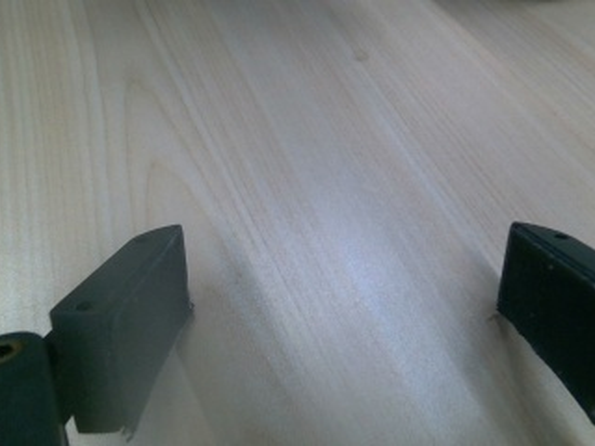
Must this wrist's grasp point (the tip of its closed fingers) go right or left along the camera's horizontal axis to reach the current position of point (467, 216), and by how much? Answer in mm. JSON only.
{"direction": "right", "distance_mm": 36}

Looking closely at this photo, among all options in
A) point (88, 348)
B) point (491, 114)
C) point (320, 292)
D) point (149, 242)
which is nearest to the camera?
point (88, 348)

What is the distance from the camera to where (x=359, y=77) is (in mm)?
141

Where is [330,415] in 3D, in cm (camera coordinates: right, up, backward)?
(0.7, -4.2, -8.9)

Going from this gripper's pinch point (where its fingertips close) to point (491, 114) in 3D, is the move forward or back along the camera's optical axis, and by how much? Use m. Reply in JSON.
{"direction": "forward", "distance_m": 0.018}

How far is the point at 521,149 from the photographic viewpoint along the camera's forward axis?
0.12 metres

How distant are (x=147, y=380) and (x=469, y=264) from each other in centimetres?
8.1

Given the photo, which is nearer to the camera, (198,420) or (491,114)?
(198,420)

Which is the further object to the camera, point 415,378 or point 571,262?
point 415,378

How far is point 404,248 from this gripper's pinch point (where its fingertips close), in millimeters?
17

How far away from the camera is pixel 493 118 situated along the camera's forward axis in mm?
129

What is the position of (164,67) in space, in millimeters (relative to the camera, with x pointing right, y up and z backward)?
(-48, 56, -147)

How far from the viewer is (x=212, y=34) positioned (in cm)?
15.5

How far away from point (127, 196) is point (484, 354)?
105 millimetres

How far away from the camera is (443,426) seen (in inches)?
3.40

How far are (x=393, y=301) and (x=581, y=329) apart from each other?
0.04 metres

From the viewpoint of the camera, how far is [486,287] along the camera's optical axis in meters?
0.10

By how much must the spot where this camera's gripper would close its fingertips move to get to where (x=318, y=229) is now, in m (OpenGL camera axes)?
(-0.006, 0.005, 0.000)

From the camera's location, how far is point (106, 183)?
124 millimetres

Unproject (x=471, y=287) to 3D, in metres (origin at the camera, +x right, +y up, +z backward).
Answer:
(0.044, -0.016, -0.102)

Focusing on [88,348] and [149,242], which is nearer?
[88,348]

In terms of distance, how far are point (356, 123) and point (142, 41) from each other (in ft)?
0.29

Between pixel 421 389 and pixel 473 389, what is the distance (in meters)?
0.01

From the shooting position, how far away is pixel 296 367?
9.4 cm

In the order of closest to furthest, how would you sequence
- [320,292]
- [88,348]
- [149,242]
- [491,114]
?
1. [88,348]
2. [149,242]
3. [320,292]
4. [491,114]

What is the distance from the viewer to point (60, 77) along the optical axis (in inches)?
5.83
